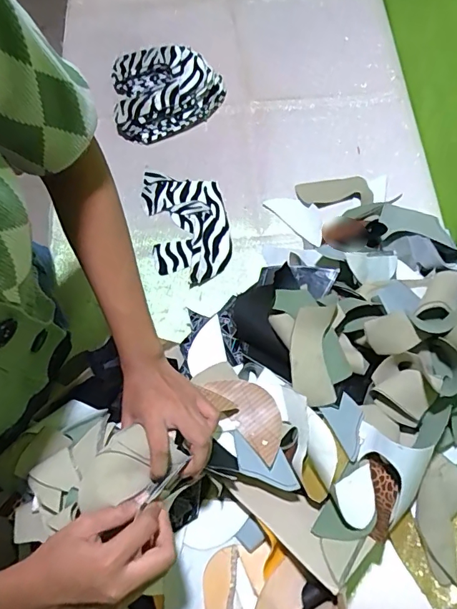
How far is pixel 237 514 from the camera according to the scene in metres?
0.49

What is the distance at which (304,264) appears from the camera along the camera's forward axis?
627 millimetres

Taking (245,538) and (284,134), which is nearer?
(245,538)

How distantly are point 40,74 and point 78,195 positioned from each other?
13.0 cm

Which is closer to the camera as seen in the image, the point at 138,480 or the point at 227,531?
the point at 138,480

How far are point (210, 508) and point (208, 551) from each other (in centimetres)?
4.3

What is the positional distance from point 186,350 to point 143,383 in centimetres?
11.0

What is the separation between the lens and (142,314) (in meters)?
0.48

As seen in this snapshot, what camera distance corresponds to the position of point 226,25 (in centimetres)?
87.6

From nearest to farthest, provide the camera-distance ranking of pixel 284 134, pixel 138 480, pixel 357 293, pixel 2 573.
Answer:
pixel 2 573, pixel 138 480, pixel 357 293, pixel 284 134

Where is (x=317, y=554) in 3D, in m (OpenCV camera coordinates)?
(0.086, 0.242, 0.437)

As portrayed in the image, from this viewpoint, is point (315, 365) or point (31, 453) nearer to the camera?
point (31, 453)

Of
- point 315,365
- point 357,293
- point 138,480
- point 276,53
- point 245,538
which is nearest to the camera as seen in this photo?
point 138,480

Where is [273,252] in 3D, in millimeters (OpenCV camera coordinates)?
(68, -79, 681)

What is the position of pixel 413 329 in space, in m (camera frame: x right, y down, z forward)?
(0.221, 0.029, 0.540)

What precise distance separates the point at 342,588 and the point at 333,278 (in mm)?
353

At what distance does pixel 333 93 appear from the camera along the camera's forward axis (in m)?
0.81

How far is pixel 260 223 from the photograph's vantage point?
704 mm

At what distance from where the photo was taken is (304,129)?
77.9cm

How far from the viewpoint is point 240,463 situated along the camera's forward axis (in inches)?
18.64

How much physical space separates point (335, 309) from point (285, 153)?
325 mm

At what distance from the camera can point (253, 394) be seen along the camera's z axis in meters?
0.51

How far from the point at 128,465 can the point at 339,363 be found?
10.65 inches
